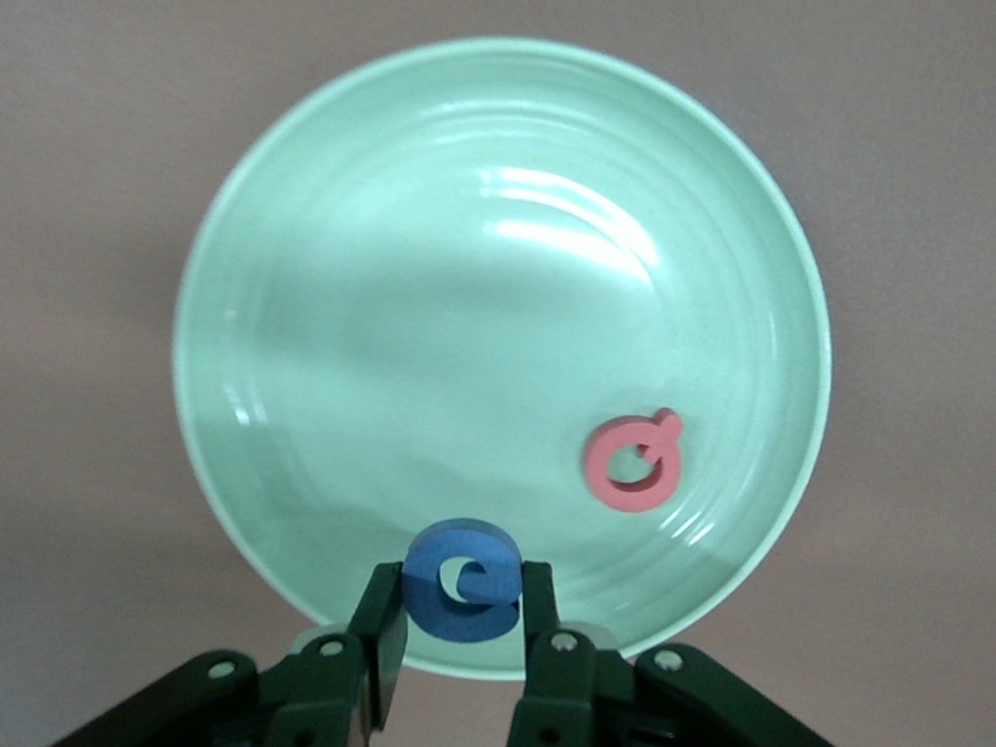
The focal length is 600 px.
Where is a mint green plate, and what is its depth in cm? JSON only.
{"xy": [495, 248], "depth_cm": 19.5}
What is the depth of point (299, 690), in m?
0.10
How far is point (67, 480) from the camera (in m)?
0.22
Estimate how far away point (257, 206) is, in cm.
18.0
